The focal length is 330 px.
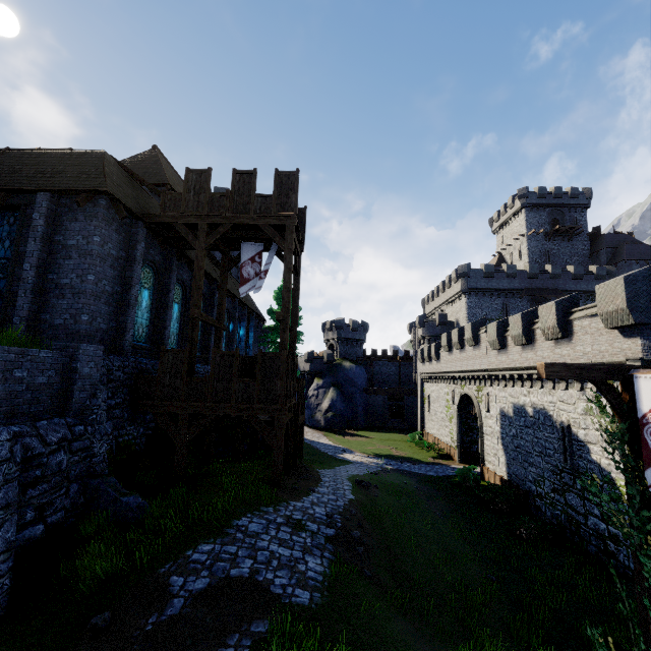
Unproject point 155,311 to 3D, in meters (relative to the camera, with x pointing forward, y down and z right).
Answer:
(16.16, -0.68, -8.46)

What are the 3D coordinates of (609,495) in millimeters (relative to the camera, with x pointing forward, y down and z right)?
(6773, 3545, 5916)

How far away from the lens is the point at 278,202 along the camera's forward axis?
46.6 feet

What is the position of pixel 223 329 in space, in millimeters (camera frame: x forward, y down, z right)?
(16547, 181, -5197)

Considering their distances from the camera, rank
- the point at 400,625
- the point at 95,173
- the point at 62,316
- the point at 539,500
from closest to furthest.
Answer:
the point at 400,625
the point at 62,316
the point at 95,173
the point at 539,500

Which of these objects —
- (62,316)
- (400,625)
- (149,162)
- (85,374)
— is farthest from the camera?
(149,162)

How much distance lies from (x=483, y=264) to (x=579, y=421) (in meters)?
34.0

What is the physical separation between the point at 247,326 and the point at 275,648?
2890 cm

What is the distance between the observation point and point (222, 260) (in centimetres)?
1698

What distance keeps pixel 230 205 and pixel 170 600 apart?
13254 millimetres

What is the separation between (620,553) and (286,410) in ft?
48.5

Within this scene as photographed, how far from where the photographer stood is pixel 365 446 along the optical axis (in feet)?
120

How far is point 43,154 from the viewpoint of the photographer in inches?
563

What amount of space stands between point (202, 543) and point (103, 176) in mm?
13397

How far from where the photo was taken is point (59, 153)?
1434cm

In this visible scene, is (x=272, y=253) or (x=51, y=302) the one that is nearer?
(x=51, y=302)

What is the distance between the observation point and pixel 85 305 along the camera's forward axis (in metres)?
11.8

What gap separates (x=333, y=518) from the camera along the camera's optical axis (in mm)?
10484

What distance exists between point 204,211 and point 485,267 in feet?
136

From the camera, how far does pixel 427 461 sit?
3044cm

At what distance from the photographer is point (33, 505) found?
795 centimetres

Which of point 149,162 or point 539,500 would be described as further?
point 149,162

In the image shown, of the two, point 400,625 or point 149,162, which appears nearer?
point 400,625
